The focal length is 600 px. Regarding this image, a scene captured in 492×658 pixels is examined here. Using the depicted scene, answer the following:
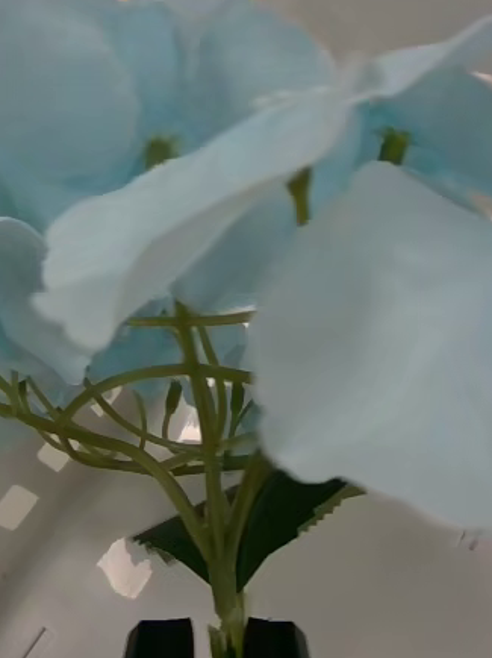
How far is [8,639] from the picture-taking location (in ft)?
0.658

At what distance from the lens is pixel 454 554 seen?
21.0 cm

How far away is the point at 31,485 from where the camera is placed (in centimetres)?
20.1

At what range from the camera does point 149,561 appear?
21.3 cm

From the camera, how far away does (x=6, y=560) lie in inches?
7.93

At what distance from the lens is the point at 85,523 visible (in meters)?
0.216

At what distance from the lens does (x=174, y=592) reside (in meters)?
0.207

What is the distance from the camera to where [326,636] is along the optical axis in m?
0.200

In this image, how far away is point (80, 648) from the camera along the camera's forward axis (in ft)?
0.654

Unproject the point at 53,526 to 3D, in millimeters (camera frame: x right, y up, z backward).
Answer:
(-71, -73, -214)
